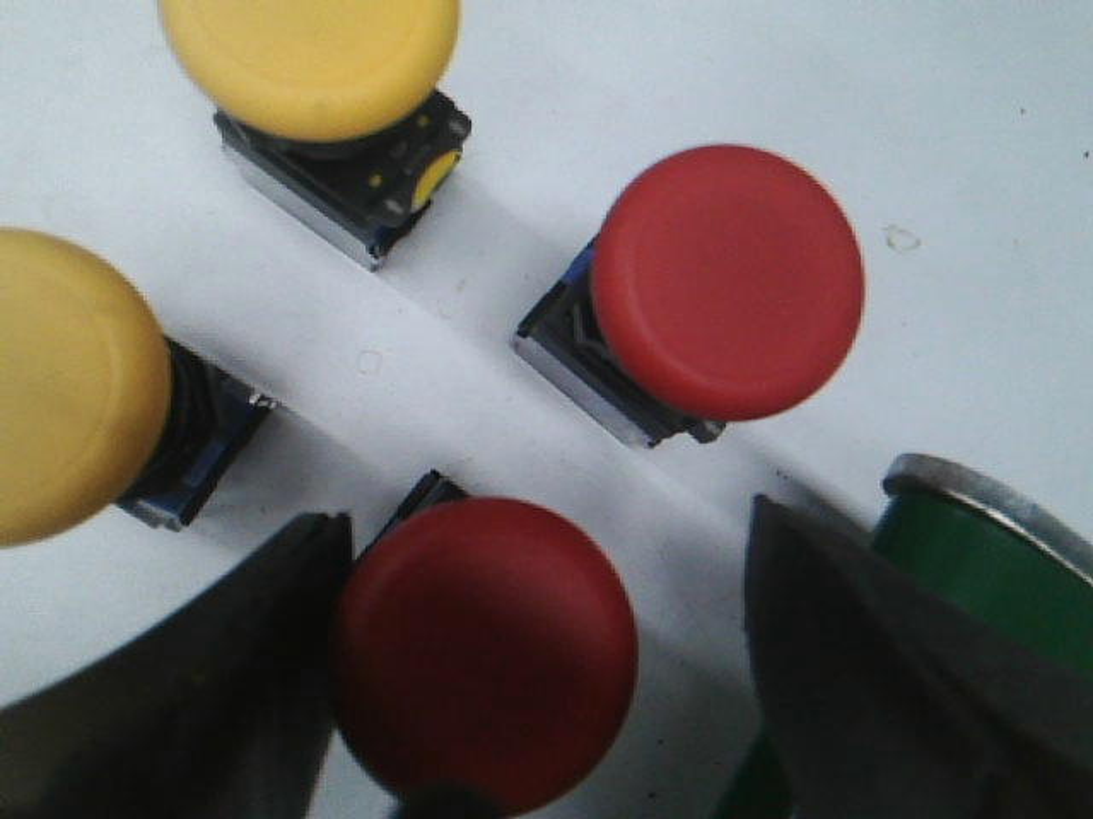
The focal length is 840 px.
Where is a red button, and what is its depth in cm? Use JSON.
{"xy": [482, 645], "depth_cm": 10.2}
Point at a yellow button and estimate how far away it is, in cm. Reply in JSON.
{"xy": [60, 401], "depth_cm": 9.8}
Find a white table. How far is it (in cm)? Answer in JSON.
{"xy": [957, 103], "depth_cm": 20.9}
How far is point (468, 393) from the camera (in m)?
0.180
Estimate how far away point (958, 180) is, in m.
0.206
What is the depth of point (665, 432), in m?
0.154
